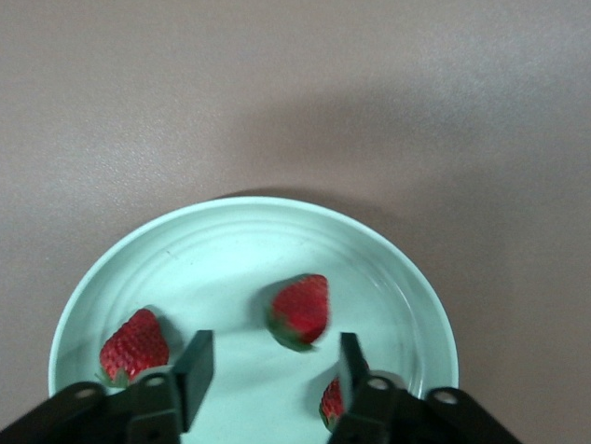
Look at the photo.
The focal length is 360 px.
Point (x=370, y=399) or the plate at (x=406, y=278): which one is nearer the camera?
point (x=370, y=399)

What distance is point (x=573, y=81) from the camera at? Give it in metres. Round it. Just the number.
0.18

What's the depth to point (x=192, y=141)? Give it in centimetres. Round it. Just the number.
18

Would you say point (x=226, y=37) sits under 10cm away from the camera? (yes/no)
No.

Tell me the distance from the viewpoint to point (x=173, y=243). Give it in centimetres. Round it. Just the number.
18

